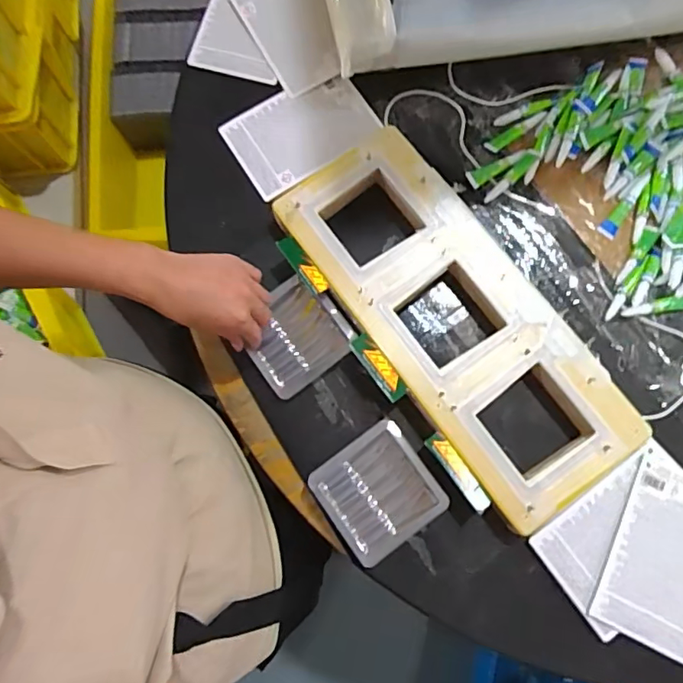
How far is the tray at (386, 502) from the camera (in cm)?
53.5
